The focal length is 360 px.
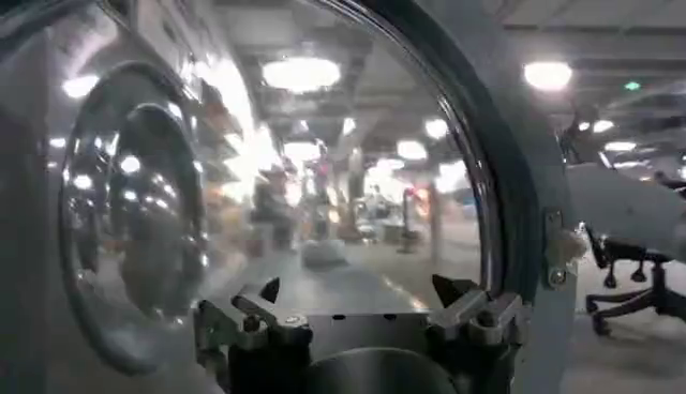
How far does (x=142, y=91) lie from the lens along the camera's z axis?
61.1 centimetres
